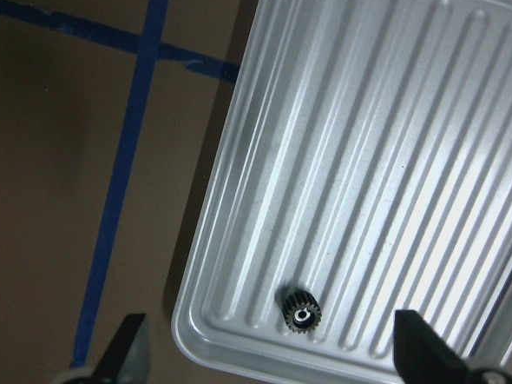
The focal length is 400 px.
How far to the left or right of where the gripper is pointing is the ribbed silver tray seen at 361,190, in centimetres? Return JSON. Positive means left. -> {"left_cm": -5.7}
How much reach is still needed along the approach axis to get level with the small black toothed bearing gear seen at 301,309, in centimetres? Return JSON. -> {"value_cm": 7.4}
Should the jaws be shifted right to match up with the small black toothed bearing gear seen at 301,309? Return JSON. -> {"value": true}
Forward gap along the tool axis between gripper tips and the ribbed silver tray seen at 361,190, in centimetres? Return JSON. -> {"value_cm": 7.4}
